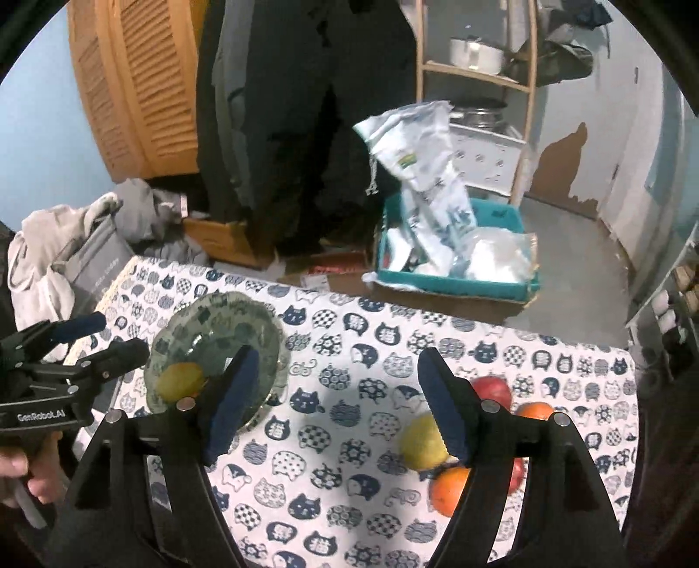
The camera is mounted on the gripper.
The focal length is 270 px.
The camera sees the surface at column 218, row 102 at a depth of 44.0 cm.
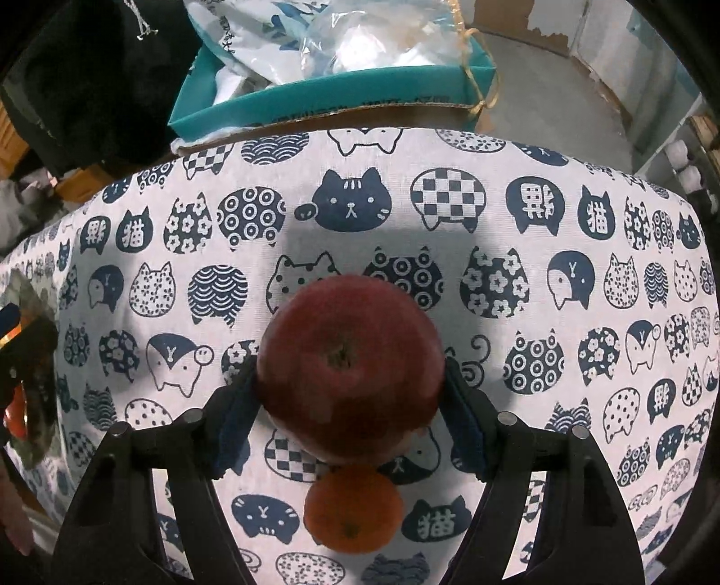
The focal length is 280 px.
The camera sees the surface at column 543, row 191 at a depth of 12.0 cm.
